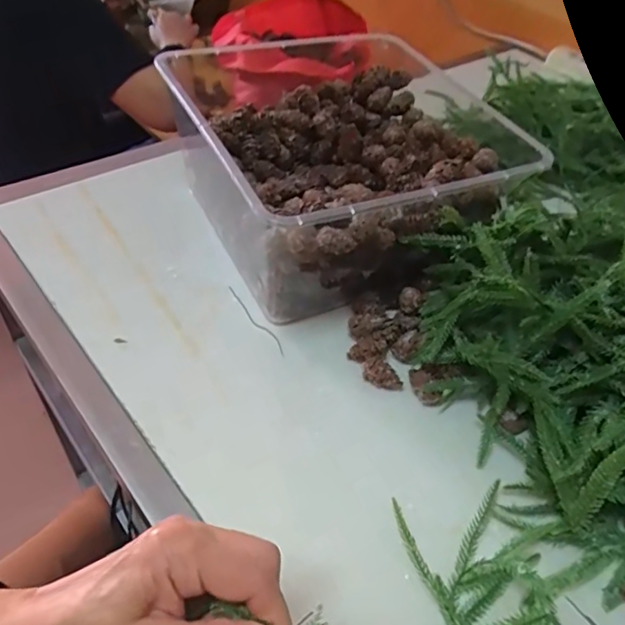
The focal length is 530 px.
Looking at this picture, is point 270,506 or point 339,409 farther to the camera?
point 339,409

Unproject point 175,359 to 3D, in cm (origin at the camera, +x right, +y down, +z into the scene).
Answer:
(-12.0, 4.1, 46.9)

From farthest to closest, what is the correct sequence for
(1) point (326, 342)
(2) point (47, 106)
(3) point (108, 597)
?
(2) point (47, 106)
(1) point (326, 342)
(3) point (108, 597)

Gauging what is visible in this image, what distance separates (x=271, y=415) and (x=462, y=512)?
16.4 cm

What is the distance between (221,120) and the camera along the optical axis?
0.566m

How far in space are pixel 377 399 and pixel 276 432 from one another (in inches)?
3.80

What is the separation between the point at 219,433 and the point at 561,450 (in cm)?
26.0

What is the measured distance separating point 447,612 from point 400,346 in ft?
0.704

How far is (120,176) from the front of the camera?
637 mm

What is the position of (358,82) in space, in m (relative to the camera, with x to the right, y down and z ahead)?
(0.054, -0.269, 0.626)

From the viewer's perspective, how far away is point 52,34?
0.892 metres

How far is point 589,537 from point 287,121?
1.550 ft

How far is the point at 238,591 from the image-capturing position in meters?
0.240

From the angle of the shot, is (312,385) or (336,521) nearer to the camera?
(336,521)

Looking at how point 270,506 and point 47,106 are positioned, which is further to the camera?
point 47,106

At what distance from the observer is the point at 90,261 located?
555 millimetres

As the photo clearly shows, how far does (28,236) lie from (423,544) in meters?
0.482

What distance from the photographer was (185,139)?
69.6 centimetres

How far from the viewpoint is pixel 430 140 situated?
0.558 metres

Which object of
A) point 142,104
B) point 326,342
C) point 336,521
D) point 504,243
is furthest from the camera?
point 142,104

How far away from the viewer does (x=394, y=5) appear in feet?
5.361

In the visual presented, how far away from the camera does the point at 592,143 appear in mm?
718

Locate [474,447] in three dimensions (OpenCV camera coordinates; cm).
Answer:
(13.4, 11.1, 44.0)
